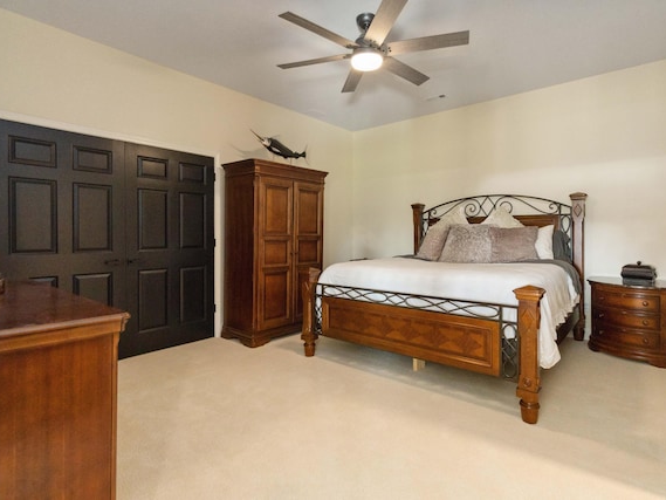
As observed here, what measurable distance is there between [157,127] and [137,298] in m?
1.69

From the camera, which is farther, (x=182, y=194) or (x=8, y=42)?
(x=182, y=194)

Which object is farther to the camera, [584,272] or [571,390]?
[584,272]

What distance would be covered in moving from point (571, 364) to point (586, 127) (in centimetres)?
250

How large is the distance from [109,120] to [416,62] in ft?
9.55

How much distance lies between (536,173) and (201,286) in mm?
4029

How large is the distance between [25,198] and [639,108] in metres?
5.58

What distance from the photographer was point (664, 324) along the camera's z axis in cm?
297

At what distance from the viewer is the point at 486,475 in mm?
1684

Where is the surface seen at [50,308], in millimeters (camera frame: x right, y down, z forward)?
(-944, 196, 1244)

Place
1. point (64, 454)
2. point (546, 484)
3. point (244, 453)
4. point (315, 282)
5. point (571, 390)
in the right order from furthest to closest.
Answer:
point (315, 282) → point (571, 390) → point (244, 453) → point (546, 484) → point (64, 454)

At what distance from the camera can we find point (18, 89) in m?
2.87

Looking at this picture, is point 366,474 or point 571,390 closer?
point 366,474

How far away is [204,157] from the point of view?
4030 millimetres

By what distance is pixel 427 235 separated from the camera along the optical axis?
4128 mm

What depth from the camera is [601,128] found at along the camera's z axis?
12.1 feet

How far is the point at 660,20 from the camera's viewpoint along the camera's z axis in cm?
274

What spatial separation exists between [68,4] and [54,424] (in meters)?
3.05

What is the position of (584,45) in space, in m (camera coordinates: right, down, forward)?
(2.22, -1.80, 3.10)

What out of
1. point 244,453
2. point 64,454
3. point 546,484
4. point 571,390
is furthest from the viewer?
point 571,390

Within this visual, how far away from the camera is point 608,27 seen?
112 inches

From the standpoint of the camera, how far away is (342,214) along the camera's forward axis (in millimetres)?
5717

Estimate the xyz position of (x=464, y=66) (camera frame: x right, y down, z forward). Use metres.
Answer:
(1.30, -1.83, 3.54)
